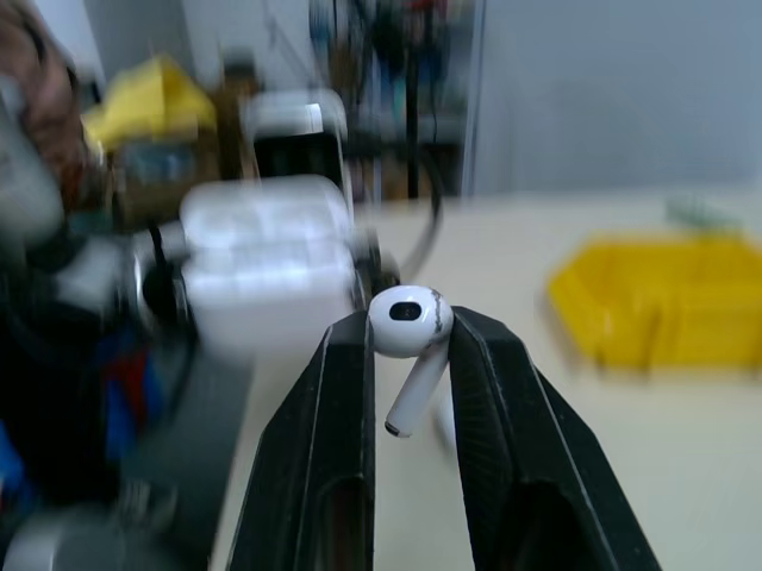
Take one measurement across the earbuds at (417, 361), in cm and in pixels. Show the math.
Real span ≈ 2.8 cm
Edge pixels: (406, 286), (425, 408)
Span in the image = √((425 − 406)² + (408 − 286)²) = 123 px
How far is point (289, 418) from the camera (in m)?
0.066
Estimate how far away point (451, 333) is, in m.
0.096
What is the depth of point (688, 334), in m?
0.338
